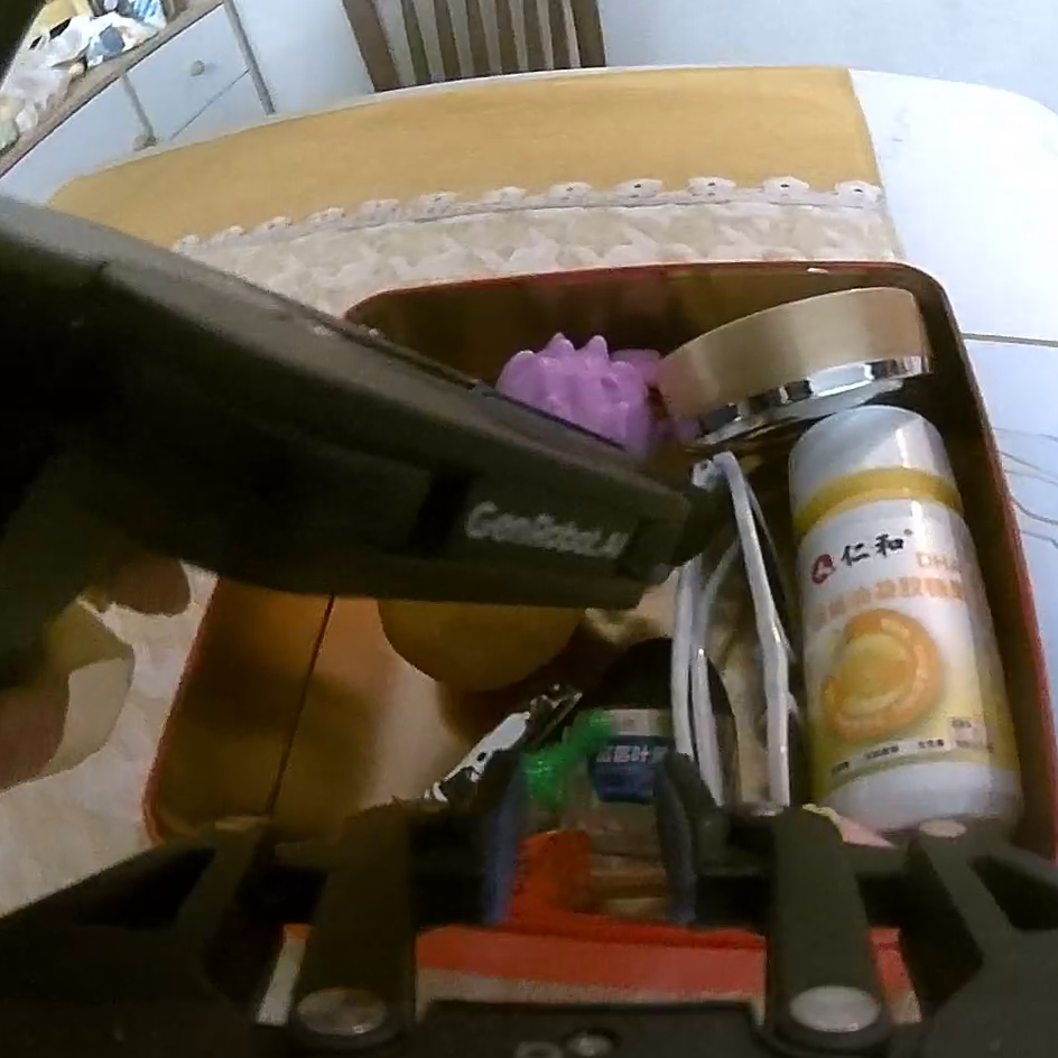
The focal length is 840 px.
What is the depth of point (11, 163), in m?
0.681
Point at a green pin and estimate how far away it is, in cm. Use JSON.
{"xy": [557, 766], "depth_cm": 18.8}
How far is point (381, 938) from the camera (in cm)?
6.6
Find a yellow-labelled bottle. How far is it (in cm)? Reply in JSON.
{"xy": [902, 609], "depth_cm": 16.2}
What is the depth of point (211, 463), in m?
0.066
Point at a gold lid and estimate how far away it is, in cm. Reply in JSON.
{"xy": [796, 356], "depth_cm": 18.4}
